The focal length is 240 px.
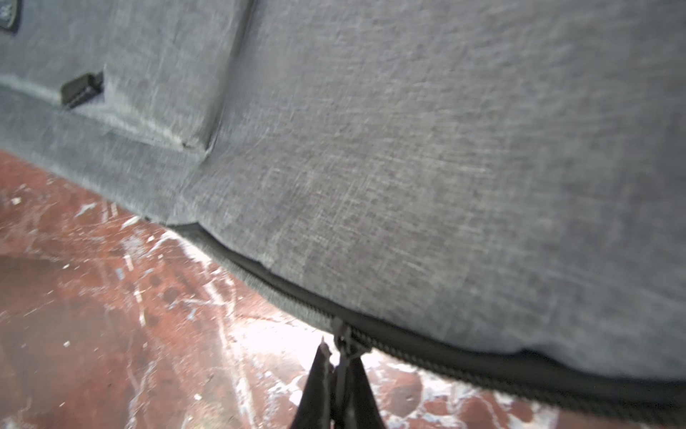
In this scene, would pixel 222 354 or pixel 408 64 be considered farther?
pixel 222 354

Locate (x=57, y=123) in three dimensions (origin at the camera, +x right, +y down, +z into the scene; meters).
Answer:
(-0.186, -0.058, 0.160)

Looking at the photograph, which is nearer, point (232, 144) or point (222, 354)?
point (232, 144)

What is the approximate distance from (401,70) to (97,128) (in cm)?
19.5

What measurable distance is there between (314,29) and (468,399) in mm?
213

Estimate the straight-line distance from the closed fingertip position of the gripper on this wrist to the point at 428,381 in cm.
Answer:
9.2

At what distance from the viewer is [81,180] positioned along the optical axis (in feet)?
0.528

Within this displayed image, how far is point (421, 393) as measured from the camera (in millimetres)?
151

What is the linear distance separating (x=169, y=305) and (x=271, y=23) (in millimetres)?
185

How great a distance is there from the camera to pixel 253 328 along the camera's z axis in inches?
6.56

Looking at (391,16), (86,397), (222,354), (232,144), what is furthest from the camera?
(86,397)

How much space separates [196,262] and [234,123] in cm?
9.5

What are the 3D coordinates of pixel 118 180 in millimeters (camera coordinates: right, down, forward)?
(-140, -21, 155)

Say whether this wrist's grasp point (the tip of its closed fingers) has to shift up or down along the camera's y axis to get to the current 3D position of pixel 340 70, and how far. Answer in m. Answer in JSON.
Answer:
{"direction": "up", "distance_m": 0.114}

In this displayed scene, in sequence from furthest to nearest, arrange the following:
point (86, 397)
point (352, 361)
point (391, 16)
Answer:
point (86, 397) > point (391, 16) > point (352, 361)

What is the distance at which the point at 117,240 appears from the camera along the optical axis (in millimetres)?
180

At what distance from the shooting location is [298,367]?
163mm

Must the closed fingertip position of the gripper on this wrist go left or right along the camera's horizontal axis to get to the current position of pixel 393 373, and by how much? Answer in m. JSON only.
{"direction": "right", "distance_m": 0.037}

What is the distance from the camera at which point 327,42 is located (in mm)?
116

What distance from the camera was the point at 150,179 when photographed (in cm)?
15.1

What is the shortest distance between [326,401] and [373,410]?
1.3 centimetres

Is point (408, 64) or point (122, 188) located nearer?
point (408, 64)

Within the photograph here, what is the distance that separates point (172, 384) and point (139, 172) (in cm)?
14.6

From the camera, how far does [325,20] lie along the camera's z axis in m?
0.116

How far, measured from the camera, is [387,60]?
4.10 inches

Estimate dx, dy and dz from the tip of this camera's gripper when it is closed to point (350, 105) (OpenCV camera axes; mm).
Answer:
(6, -97, 15)

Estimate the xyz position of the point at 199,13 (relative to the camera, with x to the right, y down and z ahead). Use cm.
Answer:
(-7.3, -10.2, 12.9)
